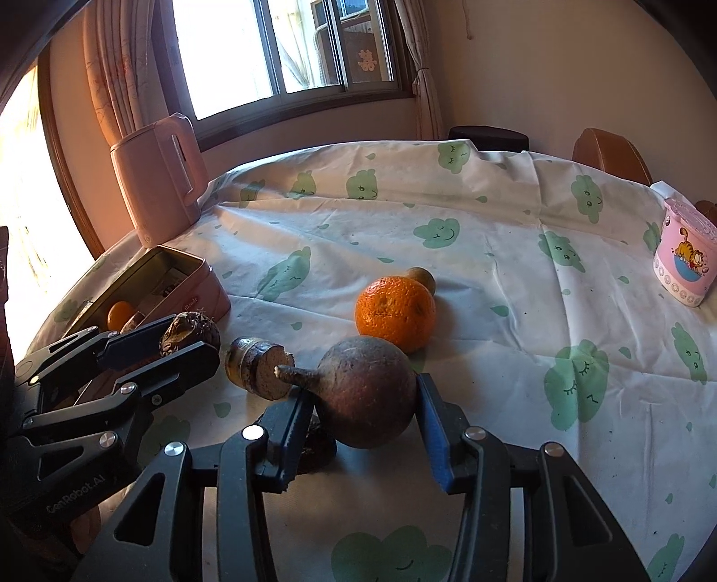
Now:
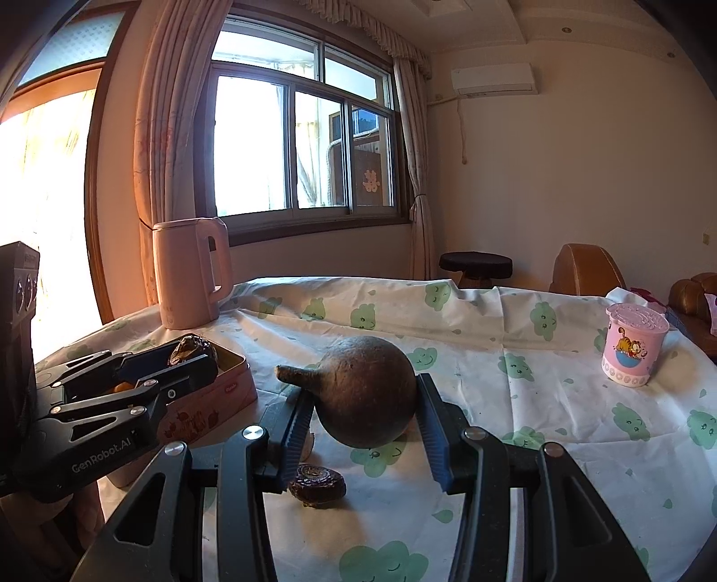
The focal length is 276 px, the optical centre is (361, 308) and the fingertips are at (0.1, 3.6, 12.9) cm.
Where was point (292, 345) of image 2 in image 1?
[275, 231]
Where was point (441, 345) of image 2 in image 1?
[464, 215]
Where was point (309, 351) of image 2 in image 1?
[295, 233]
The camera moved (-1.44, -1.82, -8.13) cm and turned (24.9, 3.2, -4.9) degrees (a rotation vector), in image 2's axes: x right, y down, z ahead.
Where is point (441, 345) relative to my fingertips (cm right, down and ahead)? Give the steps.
In image 1: (464, 215)
Lens distortion: small
Corrected for the turn = (464, 215) rotated by (-24.9, -3.2, 4.9) degrees = (445, 347)
Disparity in x = 445 - 441 = 4 px, too small to triangulate
Estimated depth ~ 37.4 cm
Right of the camera ~ 11.2 cm
Down from the camera ~ 5.2 cm
From the fingertips = (right, down, depth) - fingertips = (11.2, 5.2, 37.4) - (0.1, 3.6, 12.9) = (11.1, 1.6, 24.5) cm
Between the fingers? no
